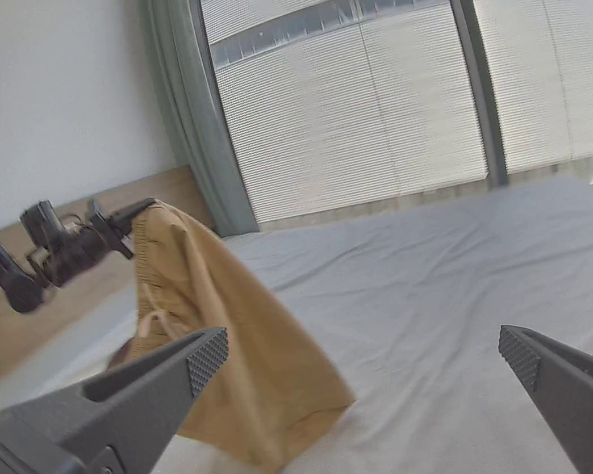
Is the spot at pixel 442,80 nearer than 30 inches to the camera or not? no
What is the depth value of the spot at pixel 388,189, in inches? about 59 inches
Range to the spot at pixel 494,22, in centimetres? about 92 centimetres
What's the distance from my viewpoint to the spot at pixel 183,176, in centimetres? about 163 centimetres
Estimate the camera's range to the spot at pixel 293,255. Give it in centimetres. about 126 centimetres
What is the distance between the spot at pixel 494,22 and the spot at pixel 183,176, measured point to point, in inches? about 72 inches
